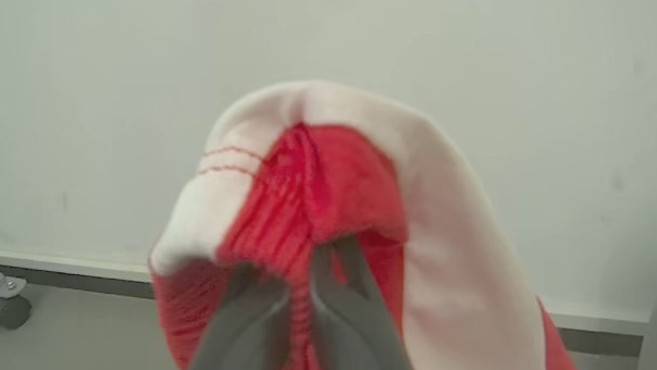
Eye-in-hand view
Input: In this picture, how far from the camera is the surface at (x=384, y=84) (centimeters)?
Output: 56.7 centimeters
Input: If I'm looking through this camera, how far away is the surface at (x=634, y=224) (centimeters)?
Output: 56.1 centimeters
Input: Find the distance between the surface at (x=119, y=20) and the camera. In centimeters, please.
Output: 62.7 centimeters
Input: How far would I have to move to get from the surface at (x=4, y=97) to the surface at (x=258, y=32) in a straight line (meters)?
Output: 0.422 meters
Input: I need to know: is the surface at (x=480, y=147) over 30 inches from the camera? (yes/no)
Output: No
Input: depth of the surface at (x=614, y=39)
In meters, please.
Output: 0.480 meters
